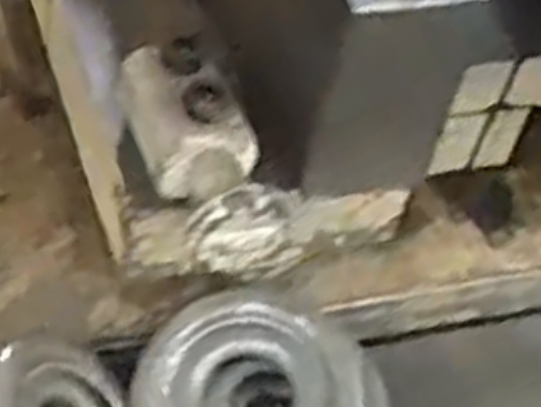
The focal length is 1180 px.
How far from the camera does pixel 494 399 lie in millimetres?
633

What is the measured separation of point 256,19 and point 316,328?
0.535 feet

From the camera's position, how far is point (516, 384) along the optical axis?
634 millimetres

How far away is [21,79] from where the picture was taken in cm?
64.4

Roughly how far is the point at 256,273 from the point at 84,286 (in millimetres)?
89

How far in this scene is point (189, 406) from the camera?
1.675 feet

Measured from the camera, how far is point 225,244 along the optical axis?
45.3 cm

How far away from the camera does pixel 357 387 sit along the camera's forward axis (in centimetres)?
51.2

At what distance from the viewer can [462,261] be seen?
62.6cm

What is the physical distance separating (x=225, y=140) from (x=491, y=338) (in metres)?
0.23

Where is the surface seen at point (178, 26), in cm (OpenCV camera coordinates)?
(-4.6, -8.9, 59.0)

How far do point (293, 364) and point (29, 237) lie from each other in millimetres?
154

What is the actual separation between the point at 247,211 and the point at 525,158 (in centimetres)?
27.5

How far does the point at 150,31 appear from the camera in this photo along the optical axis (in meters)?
0.59

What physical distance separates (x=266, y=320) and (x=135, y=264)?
62mm

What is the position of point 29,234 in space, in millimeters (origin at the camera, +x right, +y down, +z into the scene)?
(-120, 16, 582)

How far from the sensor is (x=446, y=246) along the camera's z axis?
0.63 m

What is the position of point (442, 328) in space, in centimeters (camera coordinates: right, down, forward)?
(9.0, 6.6, 64.5)
